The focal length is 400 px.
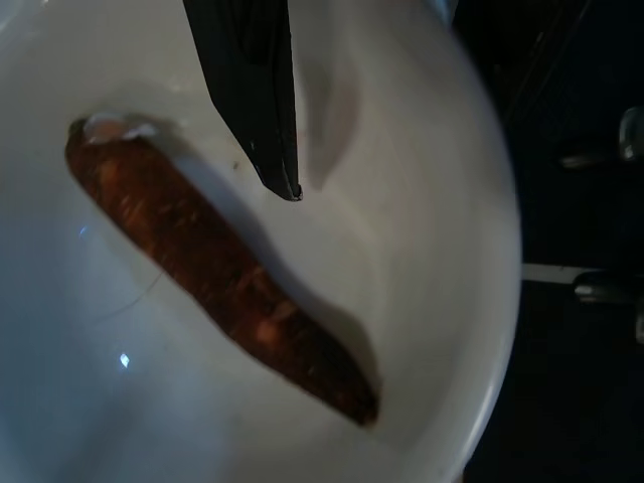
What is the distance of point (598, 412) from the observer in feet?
2.668

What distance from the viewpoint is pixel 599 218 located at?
78.9 centimetres

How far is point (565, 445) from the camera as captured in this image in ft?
2.725

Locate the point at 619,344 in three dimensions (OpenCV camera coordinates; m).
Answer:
(0.598, 0.197, 0.797)

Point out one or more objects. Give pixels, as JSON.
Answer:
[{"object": "brown sausage", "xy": [216, 278]}]

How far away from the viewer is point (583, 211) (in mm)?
795

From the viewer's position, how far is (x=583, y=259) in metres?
0.802

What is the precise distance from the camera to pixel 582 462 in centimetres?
82.3

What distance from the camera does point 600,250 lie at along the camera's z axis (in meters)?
0.793

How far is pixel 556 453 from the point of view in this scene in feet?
2.739

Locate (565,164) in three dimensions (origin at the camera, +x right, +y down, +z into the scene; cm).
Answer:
(48.3, -16.4, 79.0)

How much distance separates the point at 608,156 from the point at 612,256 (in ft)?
0.643
